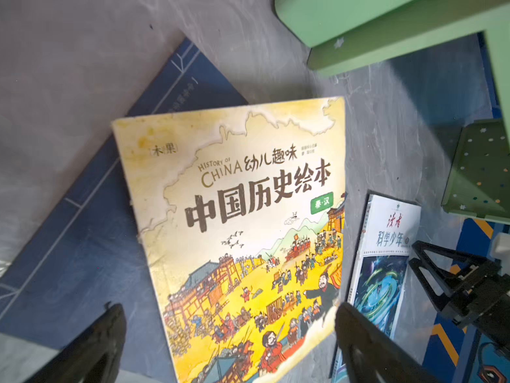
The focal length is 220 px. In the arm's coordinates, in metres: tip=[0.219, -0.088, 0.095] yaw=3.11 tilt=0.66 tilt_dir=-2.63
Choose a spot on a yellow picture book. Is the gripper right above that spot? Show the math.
Yellow picture book: pixel (236, 178)
Going straight down, the gripper lands at: (186, 265)
Error right in the picture: about 0.036 m
Error up in the picture: about 0.051 m
Picture right, in the arm's axes = (cos(yaw), sin(yaw)) = (cos(3.11), sin(3.11)) = (-1.000, 0.032)
Picture up, in the arm's axes = (-sin(yaw), cos(yaw)) = (-0.032, -1.000)
Move = error right * picture right + error up * picture up = 0.036 * (-1.000, 0.032) + 0.051 * (-0.032, -1.000) = (-0.038, -0.050) m
New position = tip + move = (0.219, -0.088) + (-0.038, -0.050) = (0.181, -0.138) m
Distance to move = sqrt((-0.038)^2 + (-0.050)^2) = 0.063 m
Lined up (within 0.02 m)? 0.063 >= 0.02, so no
